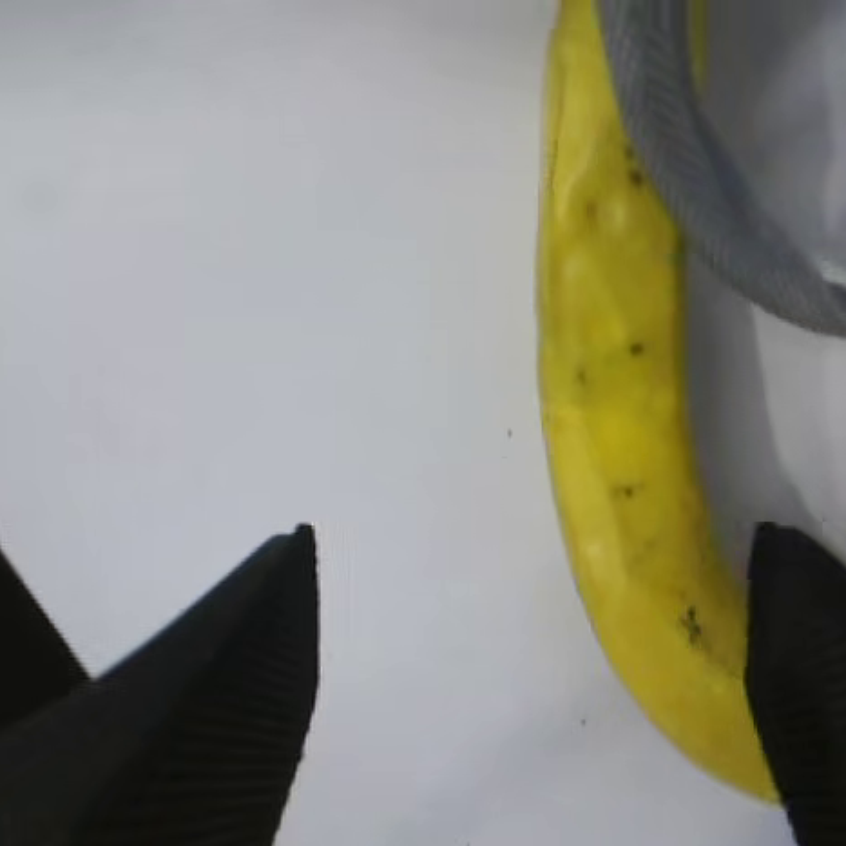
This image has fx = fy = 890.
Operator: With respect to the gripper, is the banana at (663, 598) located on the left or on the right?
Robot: right
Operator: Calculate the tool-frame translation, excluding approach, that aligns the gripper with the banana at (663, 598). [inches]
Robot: right by 1.1 in, down by 1.4 in
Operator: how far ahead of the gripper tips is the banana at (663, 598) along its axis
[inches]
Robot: 1.7 in
